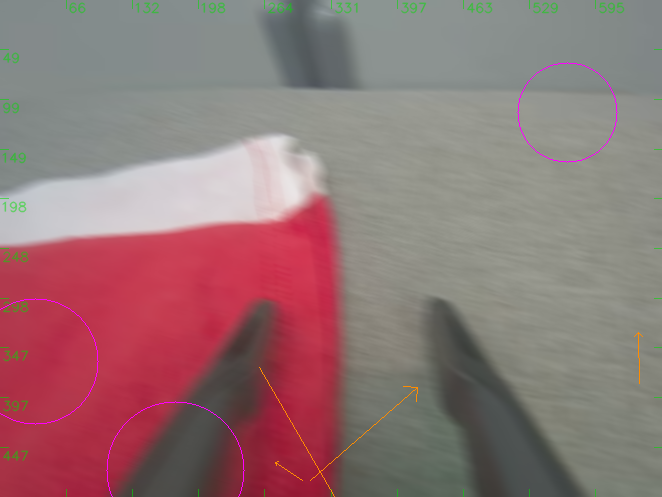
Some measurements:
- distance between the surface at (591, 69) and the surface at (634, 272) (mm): 414
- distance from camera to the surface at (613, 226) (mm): 118
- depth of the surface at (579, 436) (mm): 88
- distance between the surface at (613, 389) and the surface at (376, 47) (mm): 462
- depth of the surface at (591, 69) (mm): 407
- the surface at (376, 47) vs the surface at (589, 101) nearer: surface at (589, 101)
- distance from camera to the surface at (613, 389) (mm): 92
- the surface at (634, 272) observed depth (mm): 108
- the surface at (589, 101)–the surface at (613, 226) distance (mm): 70
